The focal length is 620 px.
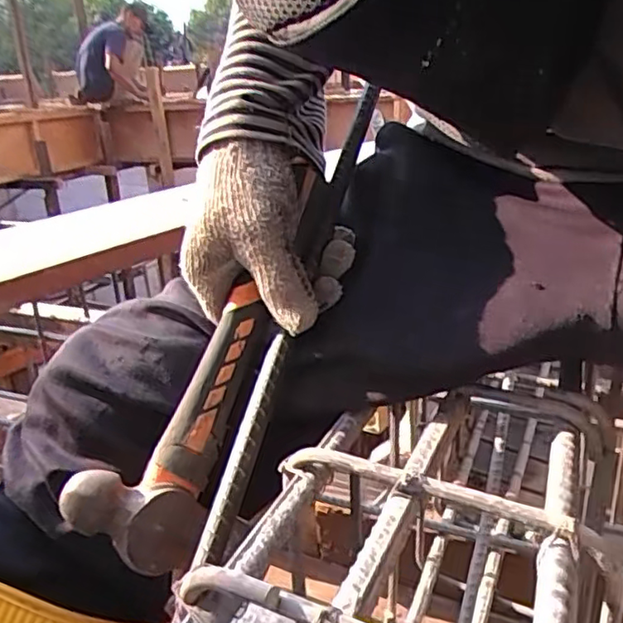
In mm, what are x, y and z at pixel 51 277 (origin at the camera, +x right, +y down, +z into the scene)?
(-232, -30, 551)

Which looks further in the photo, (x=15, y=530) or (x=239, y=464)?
(x=15, y=530)

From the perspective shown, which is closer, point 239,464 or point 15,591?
point 239,464

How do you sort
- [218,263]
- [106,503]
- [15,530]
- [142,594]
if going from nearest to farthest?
[106,503] < [218,263] < [15,530] < [142,594]

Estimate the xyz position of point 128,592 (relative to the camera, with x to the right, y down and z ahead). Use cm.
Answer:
(-15.8, 24.3, 53.2)

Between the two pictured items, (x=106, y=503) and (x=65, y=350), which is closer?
(x=106, y=503)

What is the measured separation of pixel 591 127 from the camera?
0.29 m

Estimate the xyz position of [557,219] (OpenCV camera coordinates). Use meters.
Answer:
(0.137, -0.051, 0.343)

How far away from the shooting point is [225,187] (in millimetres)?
359

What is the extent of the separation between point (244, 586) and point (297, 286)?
17.7 centimetres

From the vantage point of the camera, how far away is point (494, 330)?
12.93 inches

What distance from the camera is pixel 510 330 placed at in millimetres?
325

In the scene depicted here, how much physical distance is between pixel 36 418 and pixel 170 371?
0.09 meters

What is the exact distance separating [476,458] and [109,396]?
2.034 ft

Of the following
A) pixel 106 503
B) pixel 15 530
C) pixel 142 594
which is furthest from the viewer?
pixel 142 594

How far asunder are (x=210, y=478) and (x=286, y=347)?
0.09 m

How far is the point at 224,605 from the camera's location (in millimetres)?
233

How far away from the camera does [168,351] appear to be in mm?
380

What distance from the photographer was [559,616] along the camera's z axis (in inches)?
8.43

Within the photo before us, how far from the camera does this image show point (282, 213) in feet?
1.16

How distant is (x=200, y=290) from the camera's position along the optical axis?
1.234 ft

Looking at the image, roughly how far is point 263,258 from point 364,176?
0.424 ft

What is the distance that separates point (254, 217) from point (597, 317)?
0.19 metres
